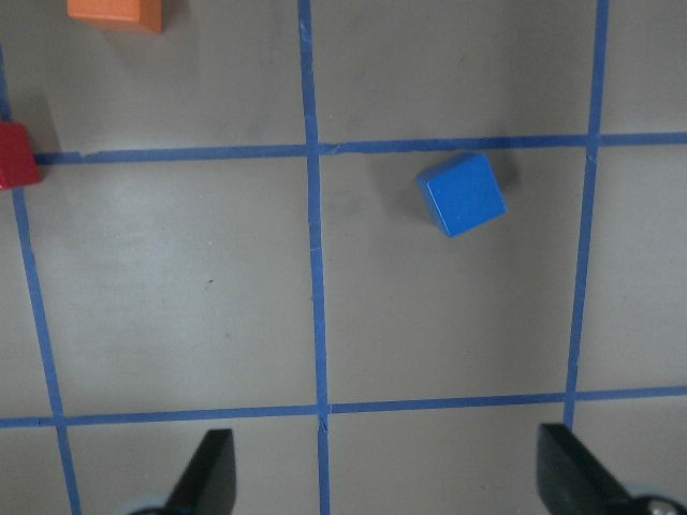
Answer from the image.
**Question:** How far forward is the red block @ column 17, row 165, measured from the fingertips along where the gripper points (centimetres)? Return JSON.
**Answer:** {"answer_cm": 23.5}

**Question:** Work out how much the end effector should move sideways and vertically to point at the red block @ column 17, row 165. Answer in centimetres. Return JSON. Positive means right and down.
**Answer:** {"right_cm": -26.6, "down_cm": -10.3}

